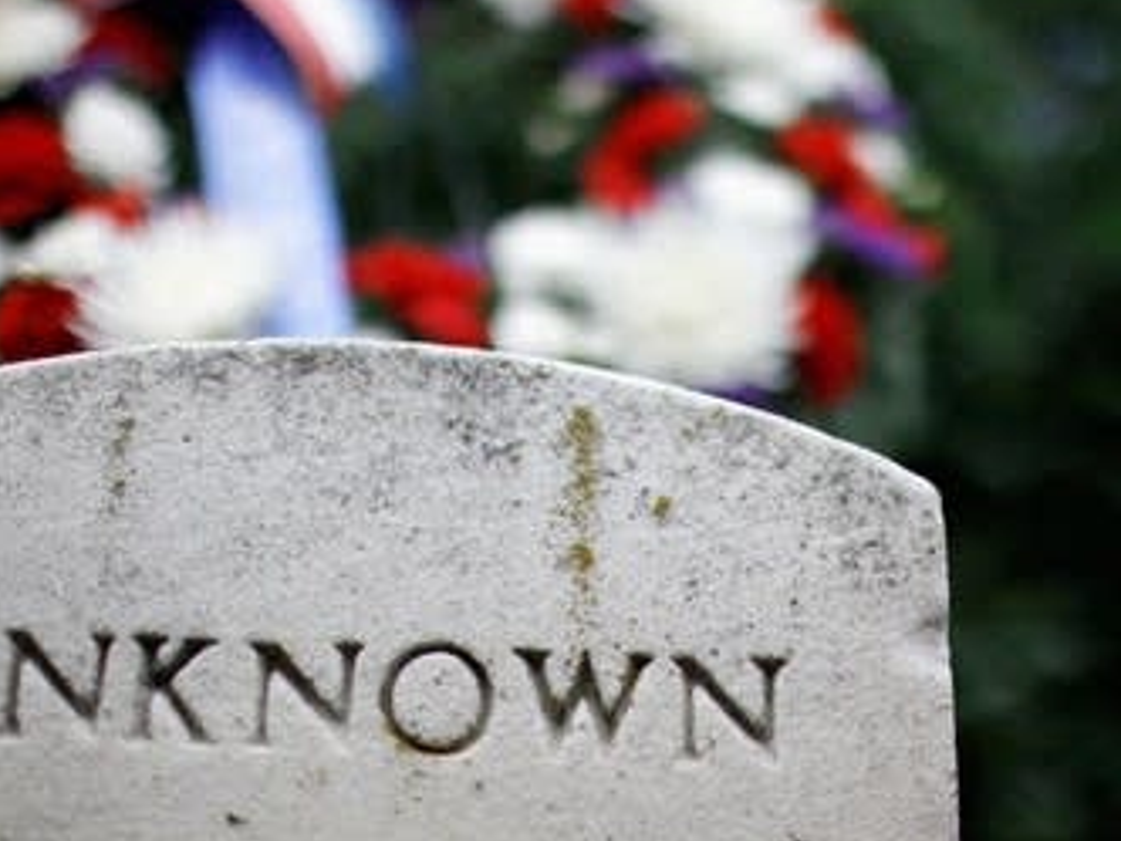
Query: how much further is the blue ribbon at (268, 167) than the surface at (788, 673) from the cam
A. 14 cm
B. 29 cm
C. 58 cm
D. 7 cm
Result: B
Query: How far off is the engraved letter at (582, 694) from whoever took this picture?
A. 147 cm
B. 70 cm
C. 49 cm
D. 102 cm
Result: C
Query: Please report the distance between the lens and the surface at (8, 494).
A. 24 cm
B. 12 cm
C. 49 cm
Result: C
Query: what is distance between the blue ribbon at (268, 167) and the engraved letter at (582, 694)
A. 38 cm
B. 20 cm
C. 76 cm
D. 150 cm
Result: A
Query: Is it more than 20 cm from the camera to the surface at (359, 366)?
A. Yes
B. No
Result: A
